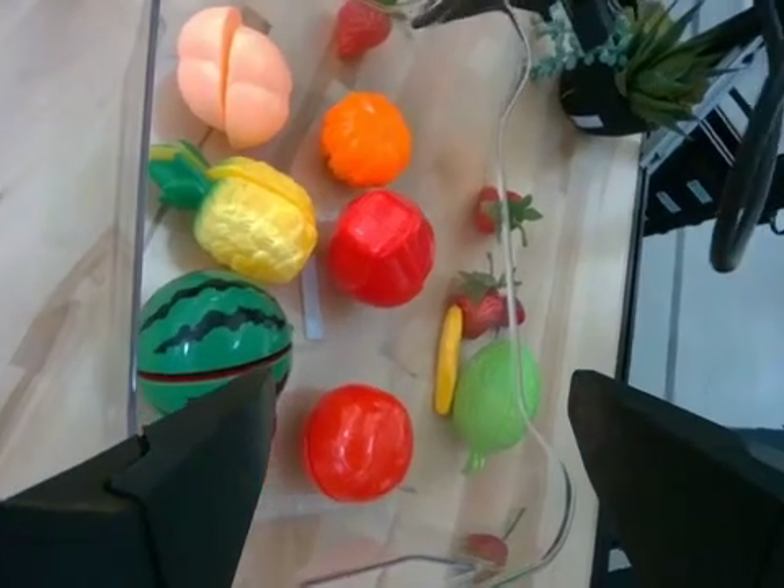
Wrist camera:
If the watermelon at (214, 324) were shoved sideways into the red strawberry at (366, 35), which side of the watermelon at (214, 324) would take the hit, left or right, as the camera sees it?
Right.
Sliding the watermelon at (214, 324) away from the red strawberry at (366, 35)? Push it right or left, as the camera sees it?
Left.
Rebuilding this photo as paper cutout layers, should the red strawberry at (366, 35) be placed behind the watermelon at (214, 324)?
Yes.
